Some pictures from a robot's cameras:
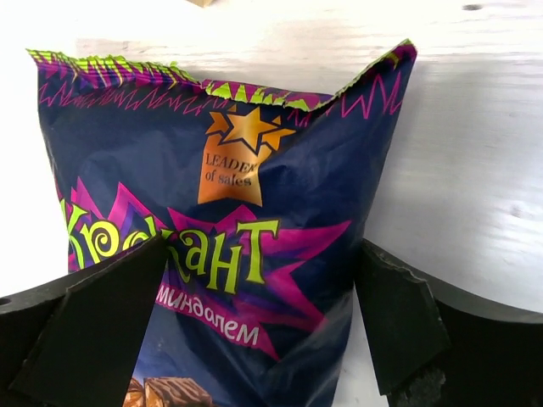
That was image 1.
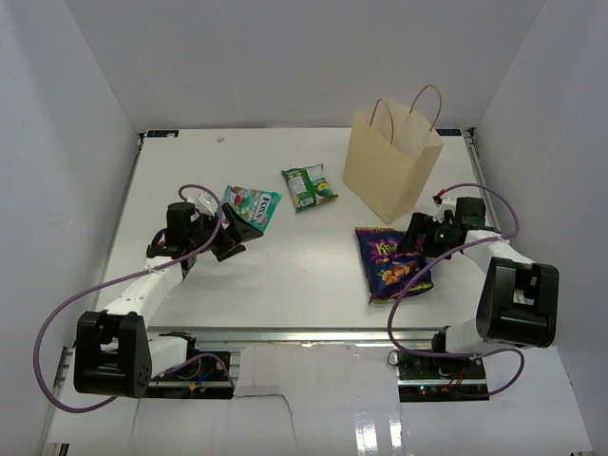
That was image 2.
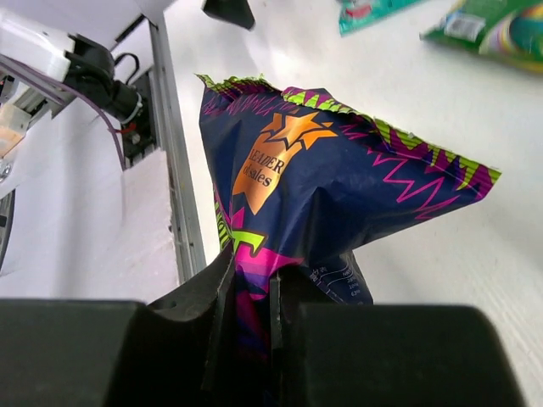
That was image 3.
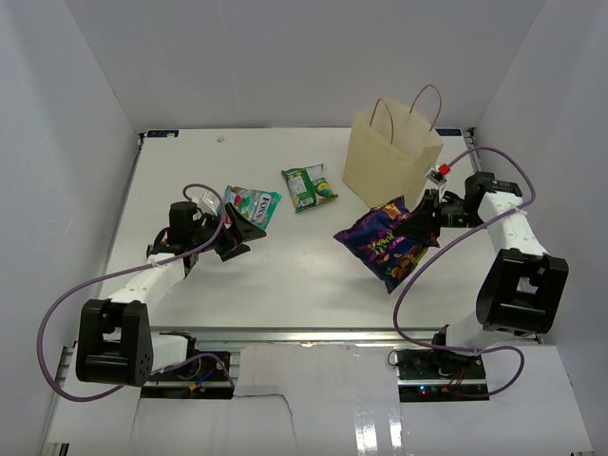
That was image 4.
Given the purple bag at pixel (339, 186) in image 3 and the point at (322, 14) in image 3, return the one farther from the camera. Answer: point at (322, 14) in image 3
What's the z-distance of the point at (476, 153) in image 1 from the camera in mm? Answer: 122
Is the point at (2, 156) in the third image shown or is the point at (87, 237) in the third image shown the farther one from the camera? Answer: point at (2, 156) in the third image shown
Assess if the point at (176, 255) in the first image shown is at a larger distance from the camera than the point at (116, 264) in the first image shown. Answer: Yes
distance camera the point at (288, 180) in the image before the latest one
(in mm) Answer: 110
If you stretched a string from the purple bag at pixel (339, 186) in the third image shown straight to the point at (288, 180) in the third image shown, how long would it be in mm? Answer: 17
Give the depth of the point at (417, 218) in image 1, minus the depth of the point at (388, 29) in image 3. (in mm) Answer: -263
